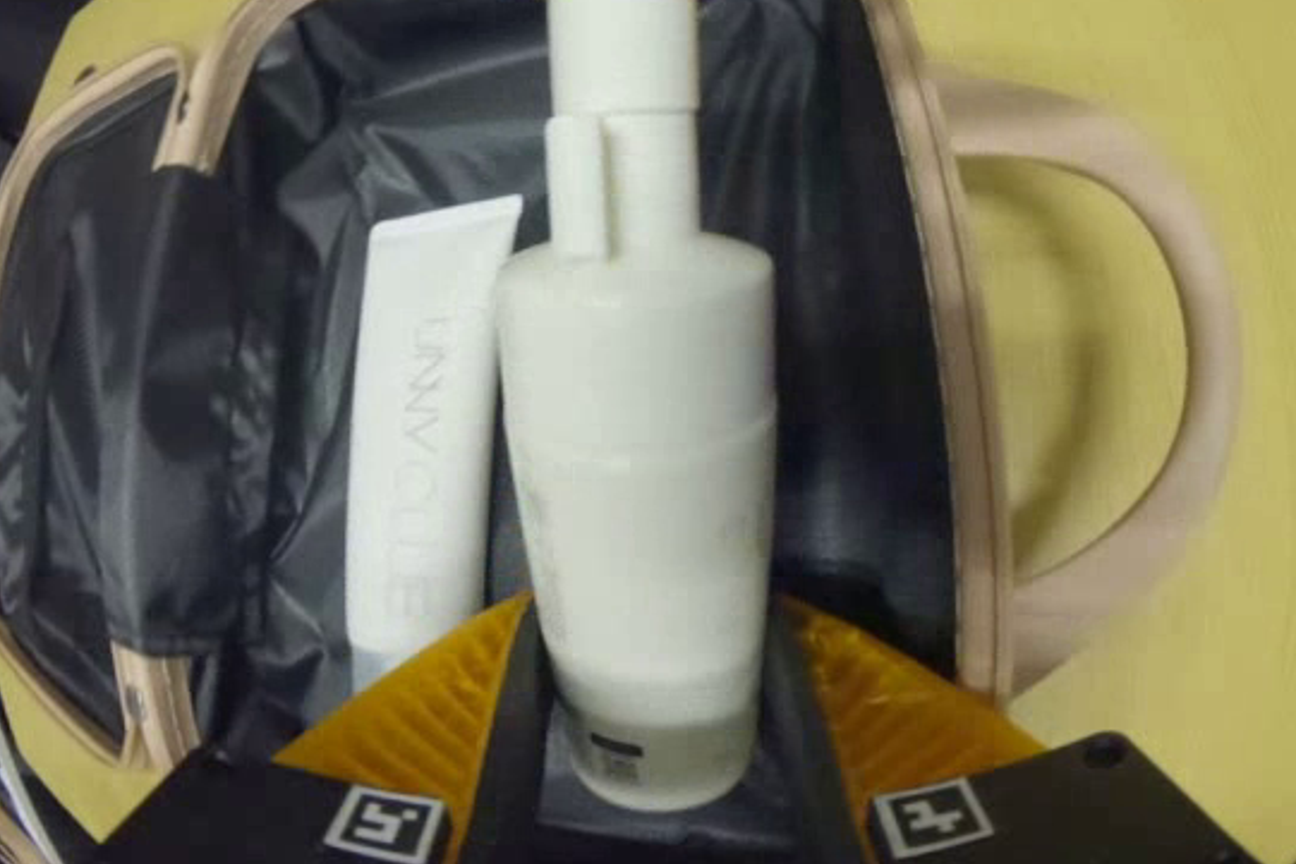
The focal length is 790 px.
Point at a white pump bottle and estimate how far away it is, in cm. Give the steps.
Pixel: (636, 443)
Opposite edges: (495, 328), (774, 356)
Size in pixels = √((774 − 495)² + (356 − 328)²) = 280 px
Real size ≈ 3.8 cm
Depth = focal length × real size ÷ size in pixels = 790 × 3.8 ÷ 280 = 10.7 cm
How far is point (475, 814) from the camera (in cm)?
8.0
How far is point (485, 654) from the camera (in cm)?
12.8
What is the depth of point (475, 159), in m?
0.242
